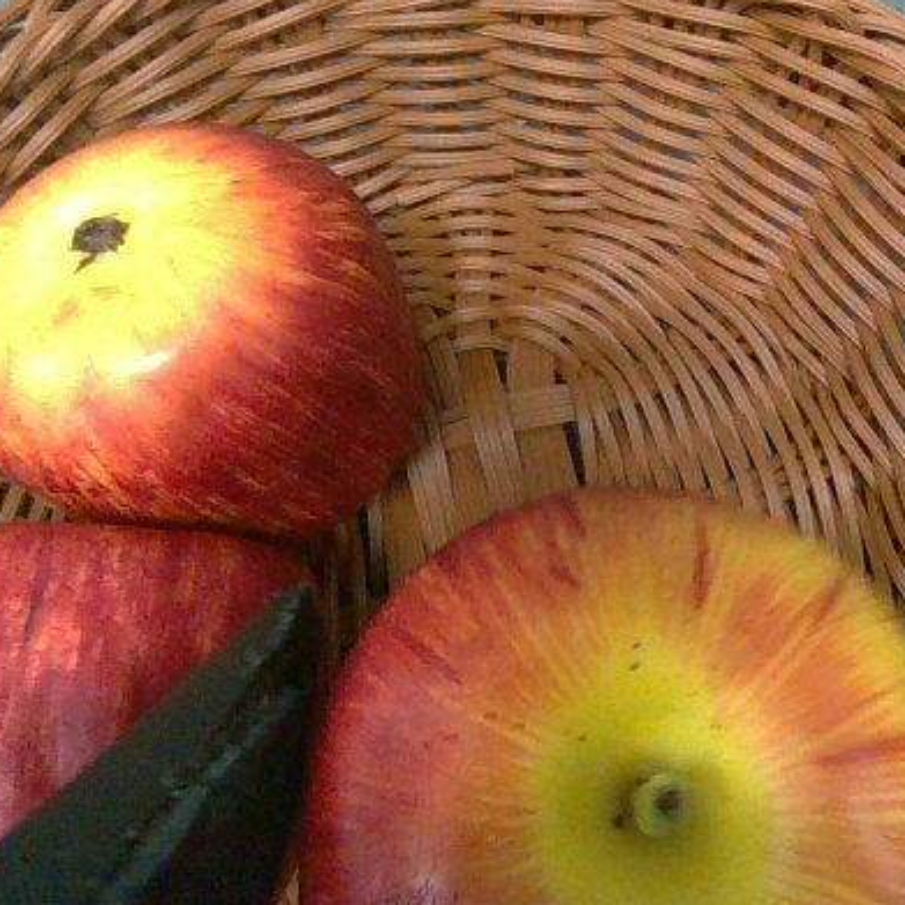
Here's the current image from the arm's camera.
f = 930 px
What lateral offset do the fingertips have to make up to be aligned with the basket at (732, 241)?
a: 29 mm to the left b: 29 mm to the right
b: 29 mm to the right
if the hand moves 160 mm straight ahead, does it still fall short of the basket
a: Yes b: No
b: No
